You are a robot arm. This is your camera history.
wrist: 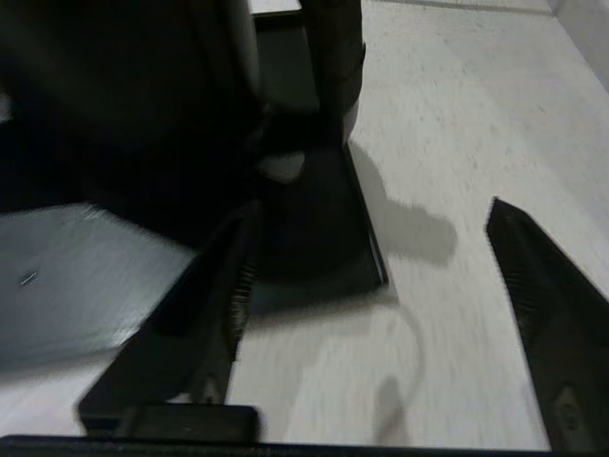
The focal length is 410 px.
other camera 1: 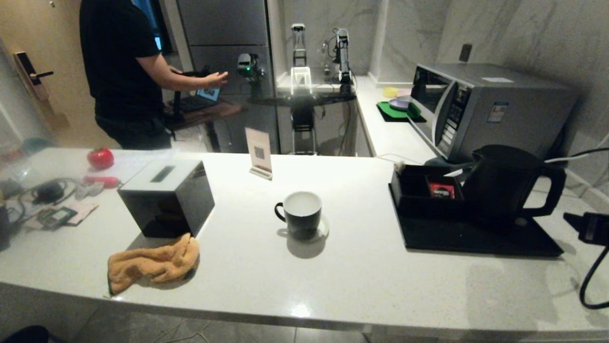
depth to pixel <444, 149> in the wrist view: 12 inches.
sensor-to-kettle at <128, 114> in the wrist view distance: 8 inches.
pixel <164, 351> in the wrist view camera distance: 3 inches.
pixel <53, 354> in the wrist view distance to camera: 9 inches.
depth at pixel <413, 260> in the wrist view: 10 inches.
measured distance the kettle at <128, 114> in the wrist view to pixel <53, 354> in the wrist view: 5 inches.
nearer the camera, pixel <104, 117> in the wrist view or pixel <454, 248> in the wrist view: Pixel <104, 117> in the wrist view.
